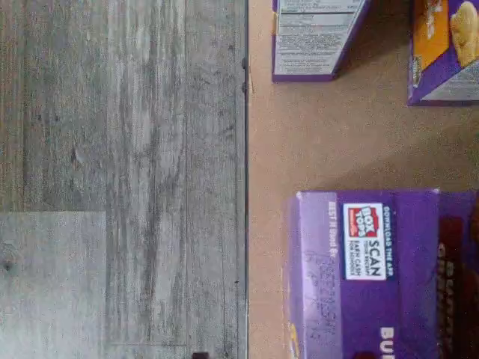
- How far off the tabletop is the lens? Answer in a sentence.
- The camera is 35.3 centimetres above the tabletop.
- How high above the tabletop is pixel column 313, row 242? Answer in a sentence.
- Relative to the tabletop, the height of pixel column 313, row 242 is 20.2 centimetres.
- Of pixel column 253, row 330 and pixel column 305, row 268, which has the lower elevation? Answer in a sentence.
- Of pixel column 253, row 330 and pixel column 305, row 268, pixel column 253, row 330 is lower.
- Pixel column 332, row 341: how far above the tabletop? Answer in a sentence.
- Measured up from the tabletop, pixel column 332, row 341 is at 20.4 centimetres.
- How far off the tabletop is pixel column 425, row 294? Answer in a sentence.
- Measured up from the tabletop, pixel column 425, row 294 is at 20.3 centimetres.
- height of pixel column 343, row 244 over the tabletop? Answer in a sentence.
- Relative to the tabletop, the height of pixel column 343, row 244 is 20.3 centimetres.
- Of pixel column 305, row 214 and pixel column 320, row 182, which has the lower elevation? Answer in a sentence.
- The one that's lower is pixel column 320, row 182.
